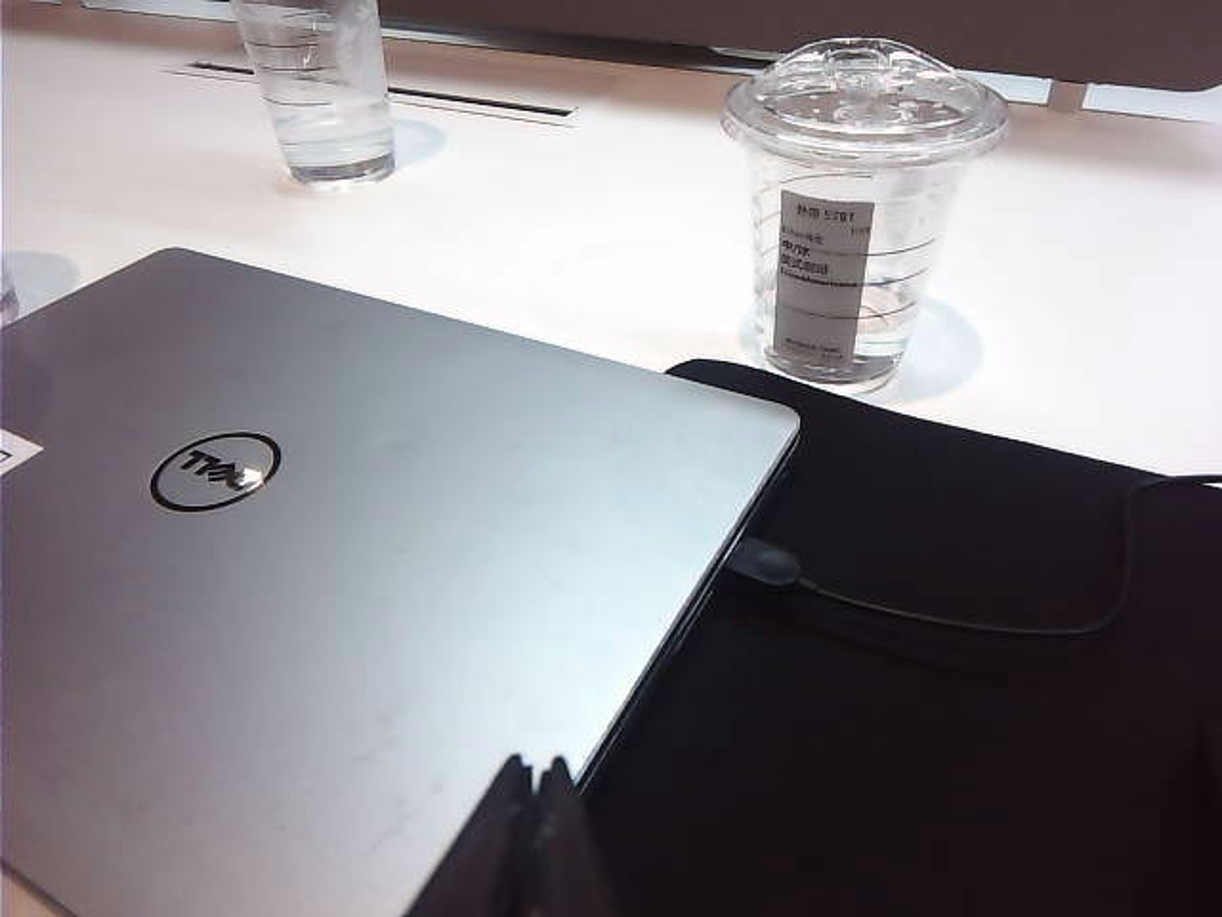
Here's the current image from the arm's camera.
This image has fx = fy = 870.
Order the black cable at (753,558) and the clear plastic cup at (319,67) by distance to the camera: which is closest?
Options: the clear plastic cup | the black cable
the black cable
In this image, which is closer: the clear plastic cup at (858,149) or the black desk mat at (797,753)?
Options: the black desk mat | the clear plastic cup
the black desk mat
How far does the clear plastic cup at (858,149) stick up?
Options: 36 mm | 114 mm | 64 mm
114 mm
